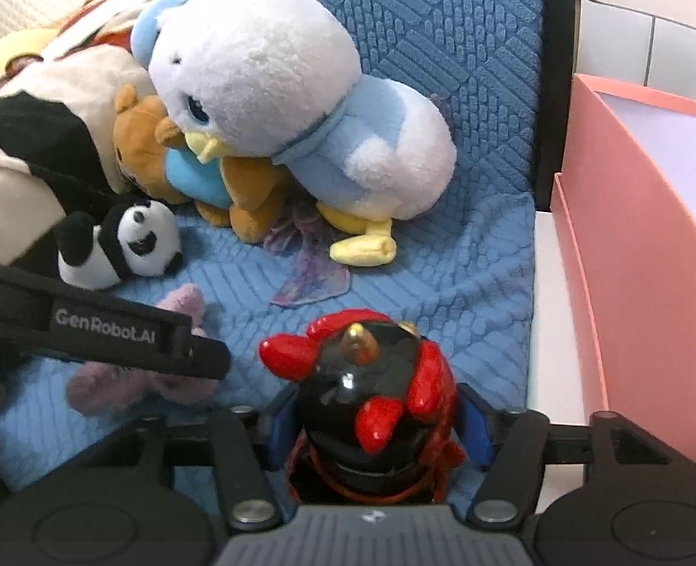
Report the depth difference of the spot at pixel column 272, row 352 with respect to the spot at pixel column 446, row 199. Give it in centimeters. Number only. -19.1
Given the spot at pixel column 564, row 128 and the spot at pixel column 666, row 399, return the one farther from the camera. spot at pixel column 564, row 128
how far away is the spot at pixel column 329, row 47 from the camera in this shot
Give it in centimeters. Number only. 19.2
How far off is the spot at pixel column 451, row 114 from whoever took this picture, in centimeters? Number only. 30.2
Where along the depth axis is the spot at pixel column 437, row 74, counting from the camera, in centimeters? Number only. 28.6
